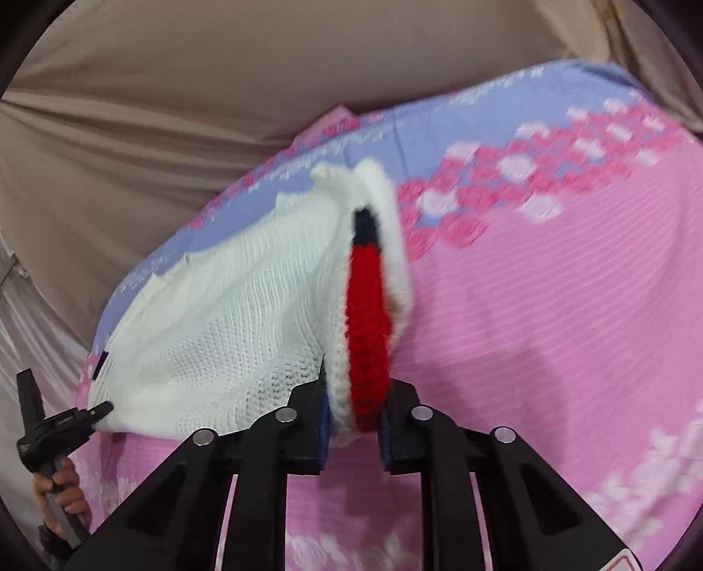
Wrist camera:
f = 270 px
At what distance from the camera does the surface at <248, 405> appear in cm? 13.9 centimeters
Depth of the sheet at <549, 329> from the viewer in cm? 12.6 centimeters
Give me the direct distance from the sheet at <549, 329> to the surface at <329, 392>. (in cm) 12.7 centimeters
